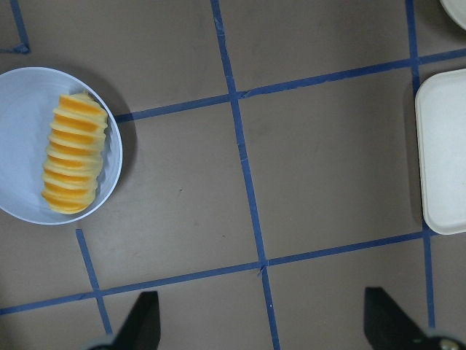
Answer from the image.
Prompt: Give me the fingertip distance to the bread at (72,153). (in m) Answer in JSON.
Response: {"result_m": 0.337}

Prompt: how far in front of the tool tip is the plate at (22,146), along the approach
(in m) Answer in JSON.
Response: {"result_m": 0.299}

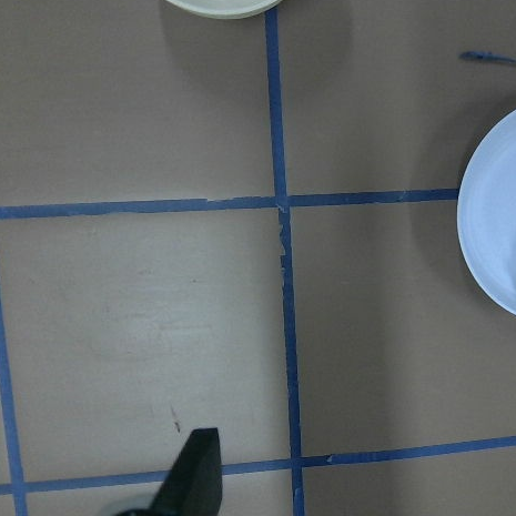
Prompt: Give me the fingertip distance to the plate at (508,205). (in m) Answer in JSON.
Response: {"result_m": 0.353}

